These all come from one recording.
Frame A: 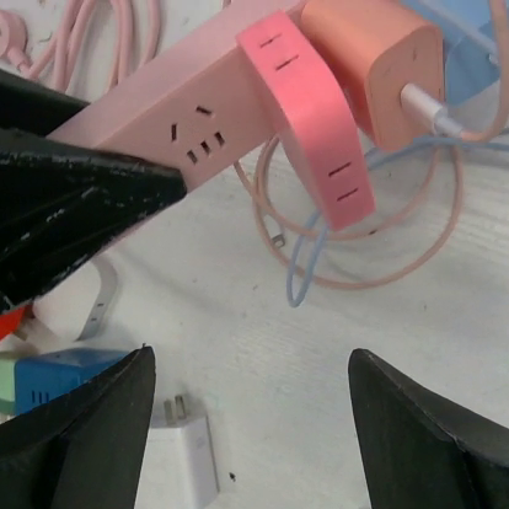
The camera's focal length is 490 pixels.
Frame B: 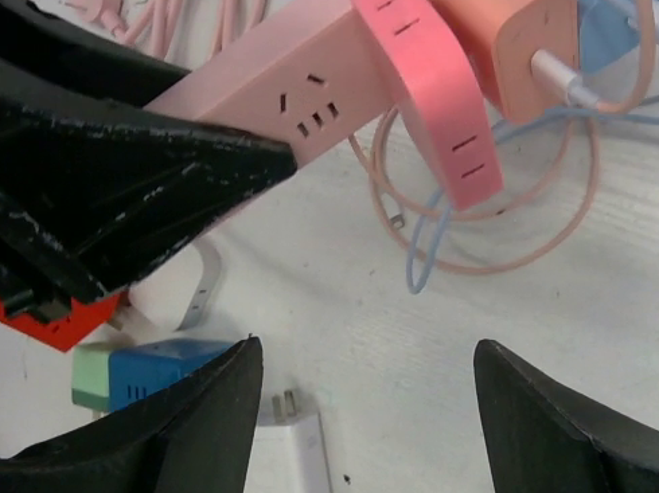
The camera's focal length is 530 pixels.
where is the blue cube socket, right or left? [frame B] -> Right.
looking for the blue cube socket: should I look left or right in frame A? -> Right.
